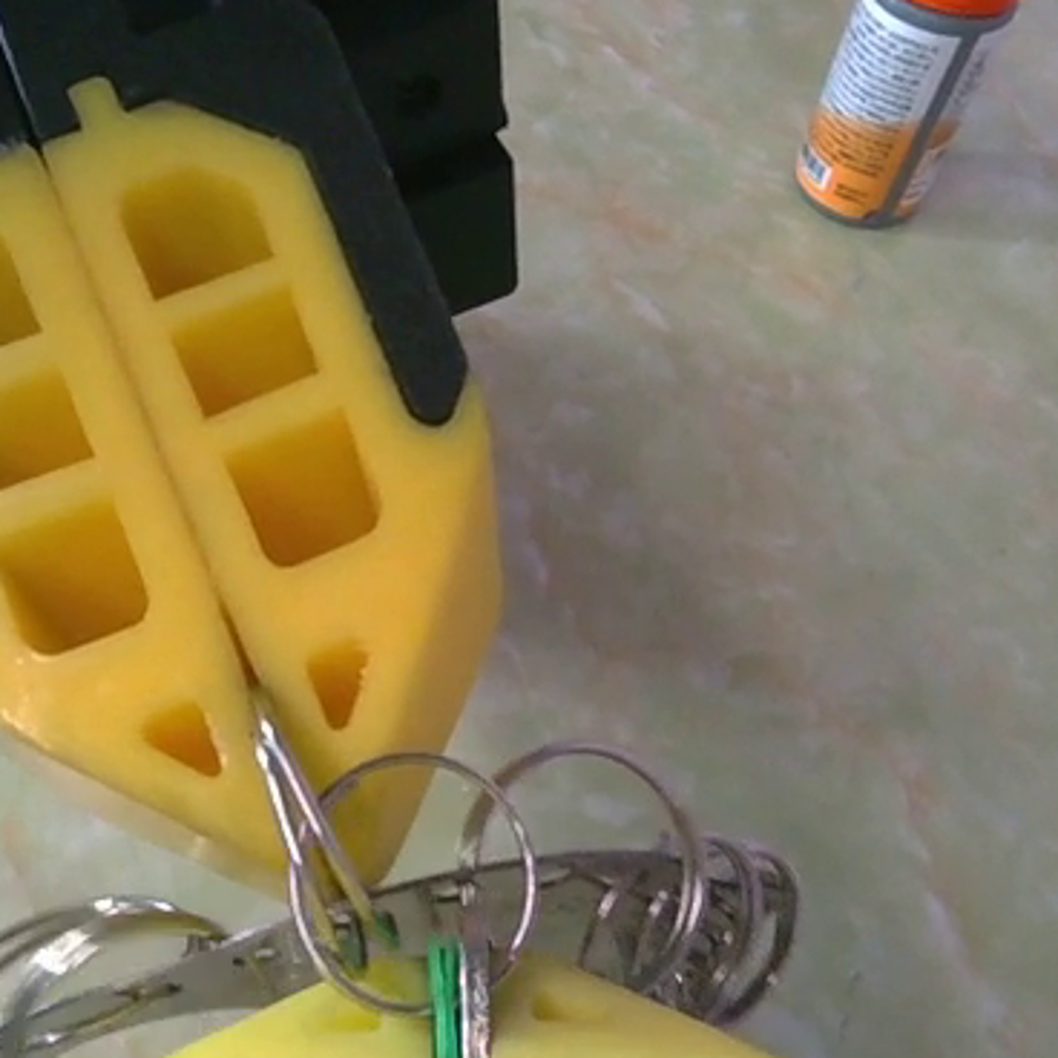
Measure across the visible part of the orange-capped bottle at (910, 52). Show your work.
True span ≈ 5.0 cm
Endpoints: (850, 22), (976, 85)
Span in the image = sqrt((976 - 850)^2 + (85 - 22)^2) = 141 px
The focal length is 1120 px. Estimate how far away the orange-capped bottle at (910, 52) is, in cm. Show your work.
Depth = focal length * true span / span in the image = 1120 * 5.0 / 141 = 39.7 cm
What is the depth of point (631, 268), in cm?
42.8
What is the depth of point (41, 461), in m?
0.092
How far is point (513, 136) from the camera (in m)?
0.467
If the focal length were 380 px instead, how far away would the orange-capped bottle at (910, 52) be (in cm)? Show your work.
Depth = focal length * true span / span in the image = 380 * 5.0 / 141 = 13.5 cm
